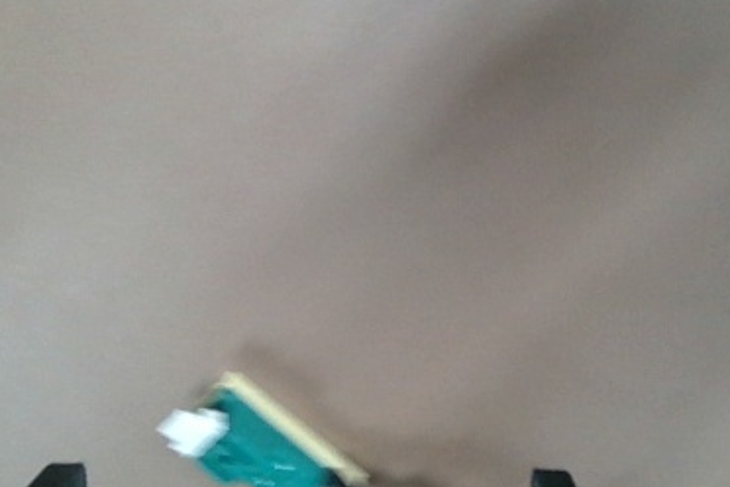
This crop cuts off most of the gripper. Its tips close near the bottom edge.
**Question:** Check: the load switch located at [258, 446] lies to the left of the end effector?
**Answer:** yes

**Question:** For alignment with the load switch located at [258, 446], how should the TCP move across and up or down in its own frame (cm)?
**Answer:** 5.5 centimetres left / 12.7 centimetres down

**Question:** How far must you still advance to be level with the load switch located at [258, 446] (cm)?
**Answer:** about 30.5 centimetres

